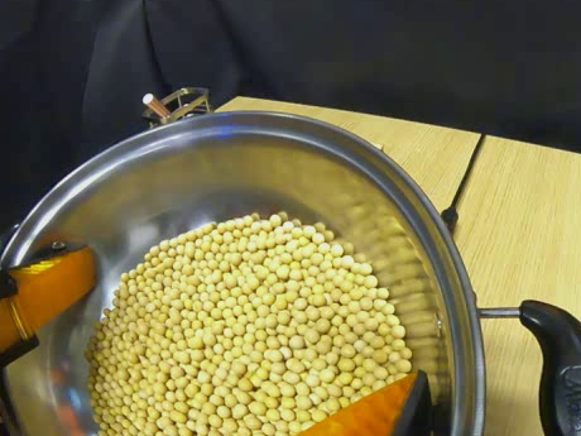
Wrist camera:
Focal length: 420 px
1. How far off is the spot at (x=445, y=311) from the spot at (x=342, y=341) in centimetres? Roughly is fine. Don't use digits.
Seven centimetres.
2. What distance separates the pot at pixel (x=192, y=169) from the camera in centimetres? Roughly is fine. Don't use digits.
Twenty-three centimetres.
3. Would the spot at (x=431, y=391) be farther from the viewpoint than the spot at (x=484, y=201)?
No.
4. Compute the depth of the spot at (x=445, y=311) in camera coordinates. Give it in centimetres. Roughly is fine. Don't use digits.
Eleven centimetres.
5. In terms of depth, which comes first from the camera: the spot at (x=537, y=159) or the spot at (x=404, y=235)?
The spot at (x=404, y=235).
